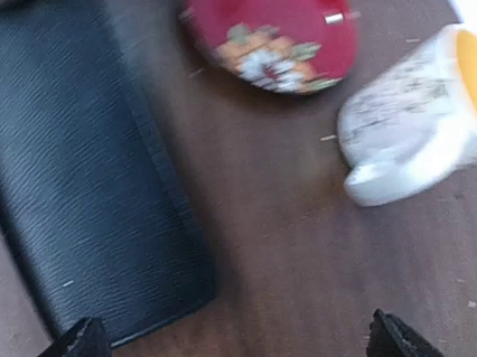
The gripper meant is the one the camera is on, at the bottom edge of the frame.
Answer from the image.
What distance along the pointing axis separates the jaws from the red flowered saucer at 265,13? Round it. roughly 28 cm
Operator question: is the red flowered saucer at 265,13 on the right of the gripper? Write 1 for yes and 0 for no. 1
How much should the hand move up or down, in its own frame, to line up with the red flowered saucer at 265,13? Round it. 6 cm up
